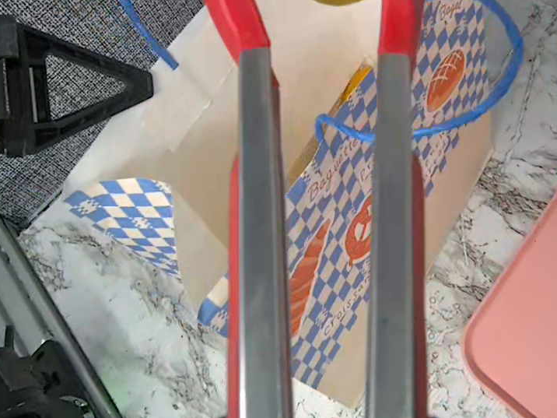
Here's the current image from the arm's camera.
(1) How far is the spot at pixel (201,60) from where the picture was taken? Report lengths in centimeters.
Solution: approximately 35.4 centimeters
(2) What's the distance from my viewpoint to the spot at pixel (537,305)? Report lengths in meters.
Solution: approximately 0.454 meters
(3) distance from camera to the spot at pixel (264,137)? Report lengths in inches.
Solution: approximately 3.5 inches
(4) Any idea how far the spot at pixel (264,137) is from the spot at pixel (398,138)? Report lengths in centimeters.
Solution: approximately 2.3 centimeters
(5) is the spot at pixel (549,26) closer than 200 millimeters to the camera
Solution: no
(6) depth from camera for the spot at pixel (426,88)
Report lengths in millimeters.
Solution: approximately 353 millimeters
